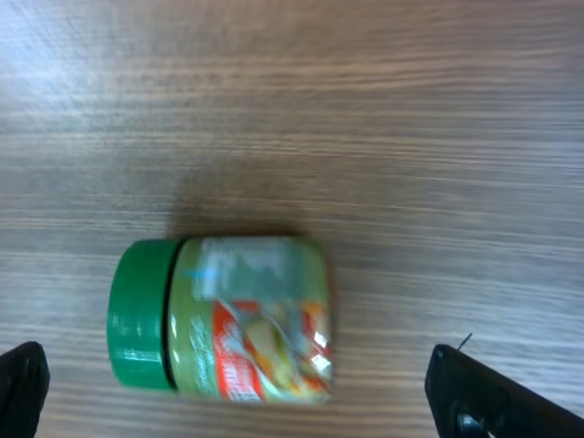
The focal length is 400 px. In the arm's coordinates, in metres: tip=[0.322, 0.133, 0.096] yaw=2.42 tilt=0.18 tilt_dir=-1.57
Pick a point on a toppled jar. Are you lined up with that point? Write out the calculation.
Toppled jar: at (222, 319)
Where the gripper would land: (256, 262)
Offset right in the picture ≈ -0.011 m
Offset up in the picture ≈ -0.016 m
Picture right, in the arm's axes = (cos(yaw), sin(yaw)) = (cos(2.42), sin(2.42)) = (-0.751, 0.661)
Picture up, in the arm's axes = (-sin(yaw), cos(yaw)) = (-0.661, -0.751)
Move = offset right × picture right + offset up × picture up = -0.011 × (-0.751, 0.661) + (-0.016) × (-0.661, -0.751) = (0.019, 0.005) m
Goal = tip + move = (0.322, 0.133) + (0.019, 0.005) = (0.341, 0.138) m
Distance to move = √(0.019² + 0.005²) = 0.01965 m
Lined up (within 0.02 m)? 0.01965 < 0.02, so yes
